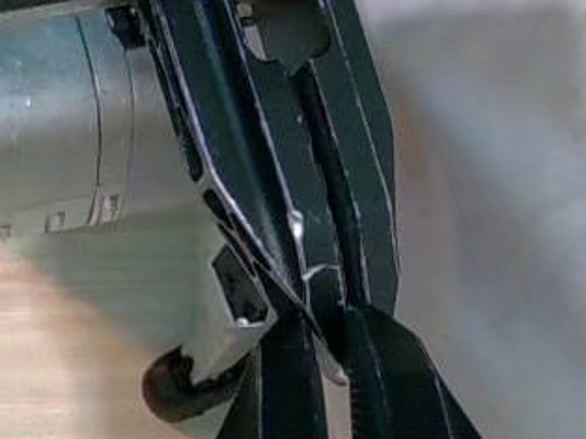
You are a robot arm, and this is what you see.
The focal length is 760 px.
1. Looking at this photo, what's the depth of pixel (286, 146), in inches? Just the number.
4.4
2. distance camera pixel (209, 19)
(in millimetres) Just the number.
116
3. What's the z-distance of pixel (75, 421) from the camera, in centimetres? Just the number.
62.4
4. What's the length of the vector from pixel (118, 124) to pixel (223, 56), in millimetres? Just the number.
83
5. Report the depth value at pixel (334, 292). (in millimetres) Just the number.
110
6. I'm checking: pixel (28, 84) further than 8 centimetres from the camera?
Yes.
